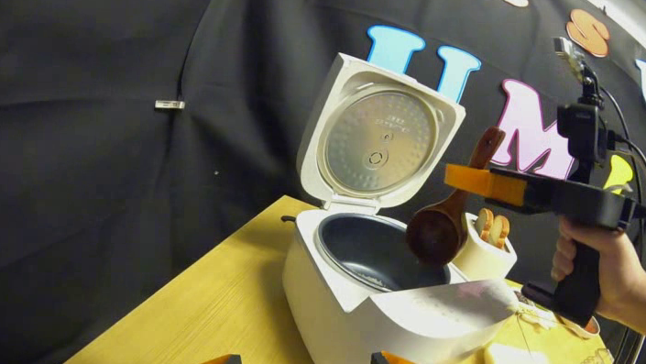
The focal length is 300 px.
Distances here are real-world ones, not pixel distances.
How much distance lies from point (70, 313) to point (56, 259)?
208 millimetres

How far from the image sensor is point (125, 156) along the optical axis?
66.6cm

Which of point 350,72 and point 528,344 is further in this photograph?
point 528,344

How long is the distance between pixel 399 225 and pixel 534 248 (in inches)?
25.16

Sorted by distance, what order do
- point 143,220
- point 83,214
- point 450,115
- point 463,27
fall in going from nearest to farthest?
point 450,115 → point 83,214 → point 463,27 → point 143,220

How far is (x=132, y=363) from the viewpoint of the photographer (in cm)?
22.6

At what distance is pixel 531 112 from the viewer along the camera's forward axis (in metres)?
0.692

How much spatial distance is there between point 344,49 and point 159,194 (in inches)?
29.27

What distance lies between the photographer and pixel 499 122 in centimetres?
72.6

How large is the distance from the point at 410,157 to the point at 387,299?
31.2cm

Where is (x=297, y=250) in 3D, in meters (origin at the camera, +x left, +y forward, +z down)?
(0.035, 0.390, 0.107)

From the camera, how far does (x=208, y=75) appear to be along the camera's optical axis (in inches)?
31.00

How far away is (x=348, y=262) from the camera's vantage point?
49.0cm

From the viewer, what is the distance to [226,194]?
0.890 meters

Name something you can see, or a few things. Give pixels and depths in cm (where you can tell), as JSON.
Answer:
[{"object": "white rice cooker", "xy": [331, 322], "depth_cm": 27.3}, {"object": "wooden table", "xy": [210, 322], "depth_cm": 34.2}, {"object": "white toaster", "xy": [483, 256], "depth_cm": 51.4}, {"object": "wooden spoon", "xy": [437, 230]}]

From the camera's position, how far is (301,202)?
86.2 centimetres

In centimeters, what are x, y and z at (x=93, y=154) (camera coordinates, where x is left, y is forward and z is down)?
(56.0, 56.1, -10.6)

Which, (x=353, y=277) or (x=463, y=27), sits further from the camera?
(x=463, y=27)
